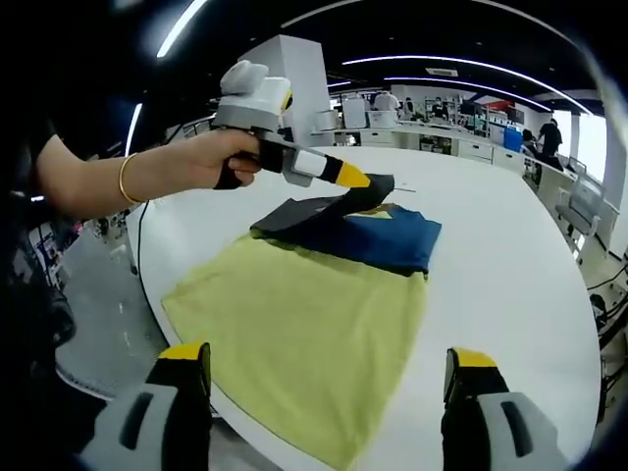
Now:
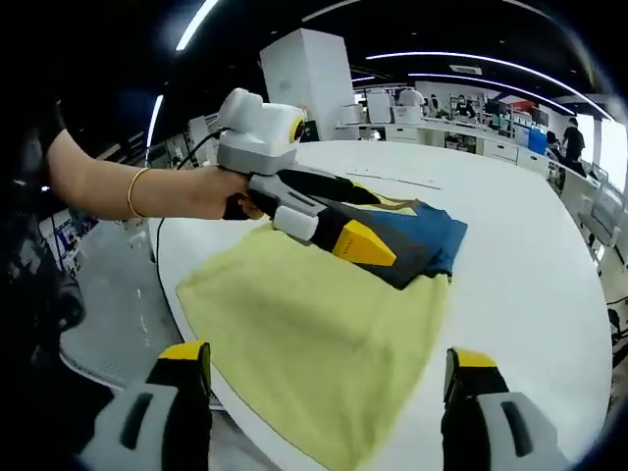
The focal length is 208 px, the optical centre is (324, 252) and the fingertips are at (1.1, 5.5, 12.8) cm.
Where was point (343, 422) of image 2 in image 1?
[335, 418]
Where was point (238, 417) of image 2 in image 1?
[232, 420]
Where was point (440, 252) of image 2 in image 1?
[415, 251]
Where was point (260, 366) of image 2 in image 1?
[250, 368]
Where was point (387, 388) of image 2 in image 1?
[372, 382]
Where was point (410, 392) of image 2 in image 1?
[395, 386]
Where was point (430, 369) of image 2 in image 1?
[411, 364]
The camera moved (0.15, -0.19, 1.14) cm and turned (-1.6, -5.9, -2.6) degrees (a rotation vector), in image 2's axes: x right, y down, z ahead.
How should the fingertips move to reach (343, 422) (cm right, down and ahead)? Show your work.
In image 1: (335, 418)
Lens distortion: too large to triangulate
Depth by eye ≈ 12.8 cm
Right of the camera ≈ 1.6 cm
Down from the camera ≈ 14.0 cm
Offset = (right, down, depth) − fingertips = (1.6, 14.0, 12.8) − (1.1, 5.5, 12.8) = (0.5, 8.5, 0.0) cm
Between the fingers? no
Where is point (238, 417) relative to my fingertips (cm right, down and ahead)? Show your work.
In image 1: (232, 420)
Lens distortion: too large to triangulate
Depth by eye ≈ 13.6 cm
Right of the camera ≈ -8.0 cm
Down from the camera ≈ 15.5 cm
Offset = (right, down, depth) − fingertips = (-8.0, 15.5, 13.6) − (1.1, 5.5, 12.8) = (-9.1, 10.0, 0.8) cm
Between the fingers? no
